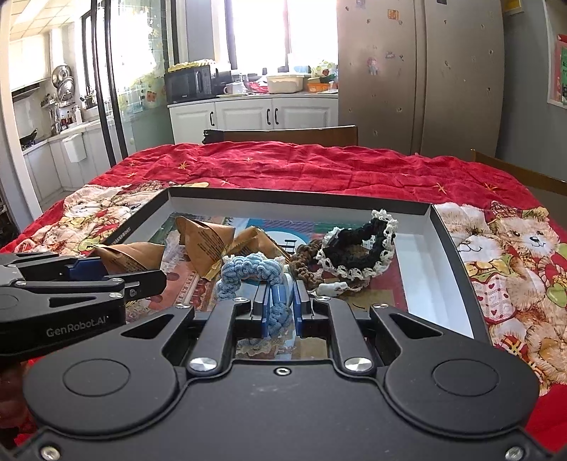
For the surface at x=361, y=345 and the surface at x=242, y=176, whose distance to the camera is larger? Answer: surface at x=242, y=176
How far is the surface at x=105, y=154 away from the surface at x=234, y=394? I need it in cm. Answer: 273.4
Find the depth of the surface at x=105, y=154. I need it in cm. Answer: 207.6
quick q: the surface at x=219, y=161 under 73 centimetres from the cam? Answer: yes
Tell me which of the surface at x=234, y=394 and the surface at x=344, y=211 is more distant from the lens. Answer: surface at x=344, y=211
